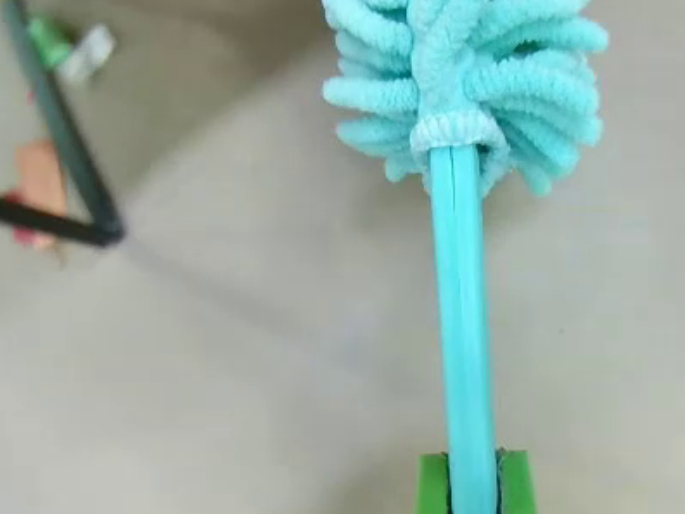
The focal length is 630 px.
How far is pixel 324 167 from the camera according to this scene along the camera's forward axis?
0.834 feet

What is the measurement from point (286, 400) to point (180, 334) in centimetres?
5.3

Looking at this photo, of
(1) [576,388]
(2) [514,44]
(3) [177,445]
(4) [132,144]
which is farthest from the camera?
(4) [132,144]

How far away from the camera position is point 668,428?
217mm

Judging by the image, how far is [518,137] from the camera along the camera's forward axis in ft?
0.42

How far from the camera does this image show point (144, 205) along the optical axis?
0.876 ft

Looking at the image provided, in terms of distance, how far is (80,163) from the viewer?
0.28 m

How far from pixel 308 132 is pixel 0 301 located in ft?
0.56

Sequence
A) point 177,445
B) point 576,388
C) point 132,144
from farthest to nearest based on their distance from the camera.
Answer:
point 132,144 > point 177,445 > point 576,388

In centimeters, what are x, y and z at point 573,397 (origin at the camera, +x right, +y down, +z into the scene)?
(8.8, 5.4, 22.6)

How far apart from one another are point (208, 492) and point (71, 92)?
7.74 inches

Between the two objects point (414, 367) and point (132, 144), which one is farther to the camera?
point (132, 144)

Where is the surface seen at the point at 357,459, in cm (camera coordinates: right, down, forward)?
(0.5, 7.9, 23.8)

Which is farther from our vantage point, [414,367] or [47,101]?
[47,101]

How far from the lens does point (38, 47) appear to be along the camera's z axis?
0.29m

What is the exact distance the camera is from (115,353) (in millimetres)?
261

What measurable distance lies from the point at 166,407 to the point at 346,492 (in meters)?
0.08

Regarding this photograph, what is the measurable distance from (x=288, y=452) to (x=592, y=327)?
0.428 ft

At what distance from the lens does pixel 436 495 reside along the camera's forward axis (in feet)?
0.40

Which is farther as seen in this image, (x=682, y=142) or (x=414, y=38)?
(x=682, y=142)

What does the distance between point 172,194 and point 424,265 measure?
0.11m

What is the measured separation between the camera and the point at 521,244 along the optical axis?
0.776 ft

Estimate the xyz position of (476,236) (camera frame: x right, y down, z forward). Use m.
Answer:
(0.026, -0.004, 0.119)
